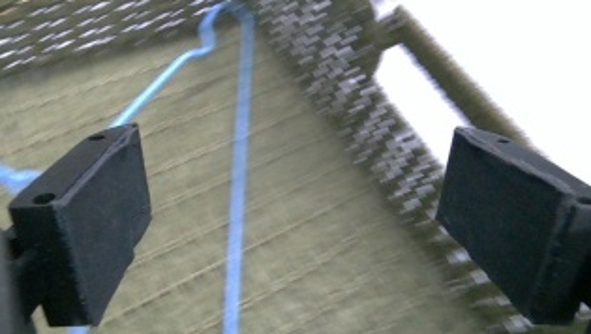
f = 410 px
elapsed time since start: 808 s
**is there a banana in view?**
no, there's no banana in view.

**Pixel x=237, y=205 — depth? Measure in m. Roughly is fine. Use a full sentence.**
Relative to the camera, pixel x=237, y=205 sits at a depth of 0.25 m.

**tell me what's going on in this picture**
a gripper with two black fingers is looking down into a woven basket that has a light blue ribbon or string lying in it.

**From the camera's viewpoint, is pixel x=87, y=77 closer in than pixel x=331, y=333?**
No

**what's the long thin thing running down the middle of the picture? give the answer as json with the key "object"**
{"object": "blue ribbon or string"}

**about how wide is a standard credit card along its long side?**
a standard credit card is about 8.6 cm along its long side.

**Camera distance of the basket wall near x=344, y=85? Measure in m. Roughly is fine. Use a full sentence.**
From the lens, the basket wall near x=344, y=85 is about 0.27 m away.

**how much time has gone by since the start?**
808 seconds have gone by since the start.

**What's the range from the camera to pixel x=190, y=201? Measure in m. Roughly is fine. Use a full sentence.**
In this image, the depth of pixel x=190, y=201 is roughly 0.24 m.

